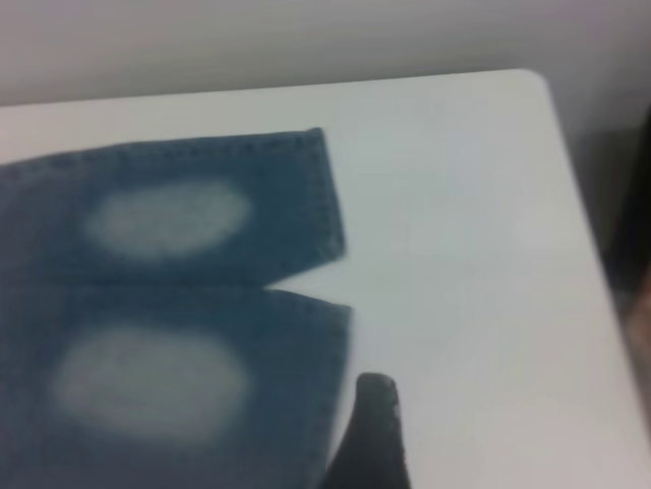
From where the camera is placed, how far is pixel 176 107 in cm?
75.9

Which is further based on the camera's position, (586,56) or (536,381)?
(586,56)

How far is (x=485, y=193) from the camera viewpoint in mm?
628

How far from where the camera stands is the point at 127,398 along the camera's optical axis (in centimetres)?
54.9

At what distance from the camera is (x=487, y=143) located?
666 mm

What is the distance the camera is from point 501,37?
785mm

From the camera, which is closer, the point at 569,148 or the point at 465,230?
the point at 465,230

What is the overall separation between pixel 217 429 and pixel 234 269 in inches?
6.32

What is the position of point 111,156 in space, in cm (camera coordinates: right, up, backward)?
(-24.4, 11.0, -72.8)

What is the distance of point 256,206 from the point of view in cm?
65.9

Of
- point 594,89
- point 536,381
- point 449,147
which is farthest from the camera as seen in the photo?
point 594,89

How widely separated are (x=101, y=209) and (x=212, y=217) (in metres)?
0.13

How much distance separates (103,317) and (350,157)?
304 mm

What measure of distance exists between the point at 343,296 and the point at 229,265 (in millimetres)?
123

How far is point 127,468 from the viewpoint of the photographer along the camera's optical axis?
515 mm

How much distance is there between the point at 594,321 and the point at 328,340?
230 millimetres

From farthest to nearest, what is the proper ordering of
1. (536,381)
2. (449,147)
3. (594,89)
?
(594,89)
(449,147)
(536,381)

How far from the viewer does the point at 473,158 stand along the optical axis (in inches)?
25.82

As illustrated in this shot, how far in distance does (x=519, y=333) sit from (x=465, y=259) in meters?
0.09

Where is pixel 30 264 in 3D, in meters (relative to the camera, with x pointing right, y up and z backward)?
(-0.296, -0.014, -0.638)

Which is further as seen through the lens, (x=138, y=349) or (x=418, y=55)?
(x=418, y=55)

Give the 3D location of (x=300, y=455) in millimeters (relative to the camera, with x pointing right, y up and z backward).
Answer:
(-15, -165, -501)

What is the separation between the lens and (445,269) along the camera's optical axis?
58.2 centimetres
